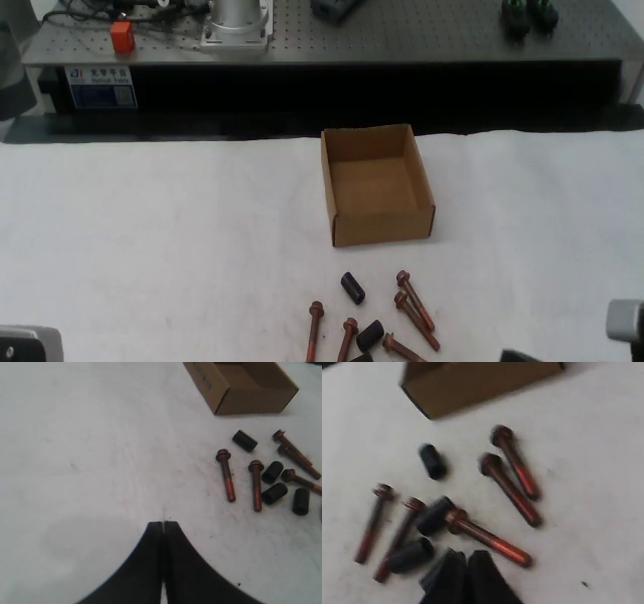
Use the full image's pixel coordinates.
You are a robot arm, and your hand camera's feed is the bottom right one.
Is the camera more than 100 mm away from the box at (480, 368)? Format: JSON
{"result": true}
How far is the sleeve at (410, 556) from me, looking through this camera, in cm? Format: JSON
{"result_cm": 28.0}
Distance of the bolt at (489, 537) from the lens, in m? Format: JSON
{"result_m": 0.262}
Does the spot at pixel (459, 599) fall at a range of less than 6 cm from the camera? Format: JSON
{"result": false}
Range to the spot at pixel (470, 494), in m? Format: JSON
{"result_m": 0.310}
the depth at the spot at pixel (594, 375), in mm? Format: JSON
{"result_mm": 314}
